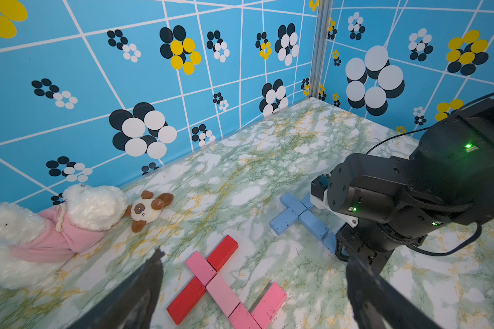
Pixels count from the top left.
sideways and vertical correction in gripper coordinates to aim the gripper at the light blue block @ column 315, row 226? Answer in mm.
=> To center the light blue block @ column 315, row 226 on the tool axis, the gripper moves 140 mm to the right and 216 mm down.
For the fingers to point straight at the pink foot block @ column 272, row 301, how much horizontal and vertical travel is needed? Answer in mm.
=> For the TCP to aim directly at the pink foot block @ column 272, row 301, the required in-plane correction is 37 mm to the right and 254 mm down.
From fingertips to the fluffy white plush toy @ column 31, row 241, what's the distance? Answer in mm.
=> The distance separating the fluffy white plush toy @ column 31, row 241 from the fingertips is 426 mm.
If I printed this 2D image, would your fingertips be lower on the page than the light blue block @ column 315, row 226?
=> Yes.
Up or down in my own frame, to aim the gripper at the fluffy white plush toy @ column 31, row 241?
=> In gripper coordinates, the vertical direction toward the fluffy white plush toy @ column 31, row 241 is down.
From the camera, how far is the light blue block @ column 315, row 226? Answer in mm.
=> The light blue block @ column 315, row 226 is at a depth of 405 mm.
